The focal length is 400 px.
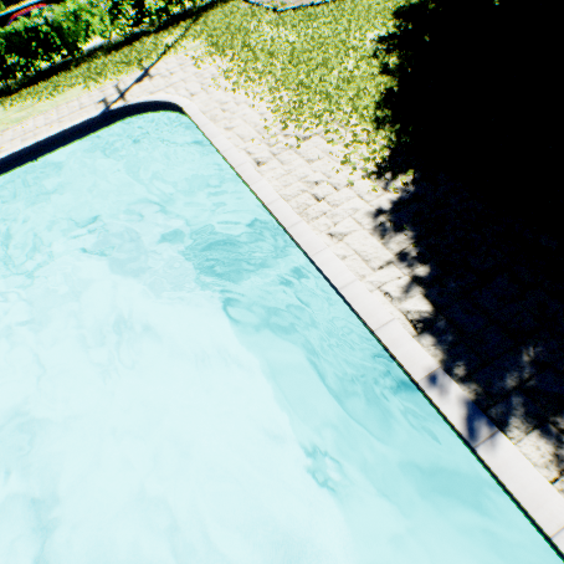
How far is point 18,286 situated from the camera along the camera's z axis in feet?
43.7

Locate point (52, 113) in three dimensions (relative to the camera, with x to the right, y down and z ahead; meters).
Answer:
(-7.45, -5.53, 14.05)

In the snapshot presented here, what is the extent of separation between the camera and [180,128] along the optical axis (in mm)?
12606

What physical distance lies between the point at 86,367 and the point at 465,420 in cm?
866

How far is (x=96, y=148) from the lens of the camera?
1323cm

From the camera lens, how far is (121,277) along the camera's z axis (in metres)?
11.8

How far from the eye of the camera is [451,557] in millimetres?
4851

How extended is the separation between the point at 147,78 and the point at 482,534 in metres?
15.2

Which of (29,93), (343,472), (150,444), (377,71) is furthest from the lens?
(29,93)

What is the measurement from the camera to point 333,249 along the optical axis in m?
5.91

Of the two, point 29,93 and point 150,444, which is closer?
point 150,444

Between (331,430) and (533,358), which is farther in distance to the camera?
(331,430)

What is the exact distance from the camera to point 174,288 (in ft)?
35.0

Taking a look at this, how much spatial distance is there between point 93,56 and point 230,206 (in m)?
10.6

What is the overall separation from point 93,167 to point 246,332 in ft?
28.0

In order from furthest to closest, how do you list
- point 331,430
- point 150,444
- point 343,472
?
1. point 150,444
2. point 331,430
3. point 343,472

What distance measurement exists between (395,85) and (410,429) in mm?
7161

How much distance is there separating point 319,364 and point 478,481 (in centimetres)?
373

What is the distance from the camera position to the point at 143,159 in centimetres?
1390

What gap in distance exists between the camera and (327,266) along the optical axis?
5.65 meters

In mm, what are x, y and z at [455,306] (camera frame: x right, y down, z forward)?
(2117, 299, 4624)

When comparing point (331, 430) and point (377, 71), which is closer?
point (331, 430)

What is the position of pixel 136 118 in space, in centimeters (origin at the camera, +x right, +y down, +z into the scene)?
(-443, -504, 1291)
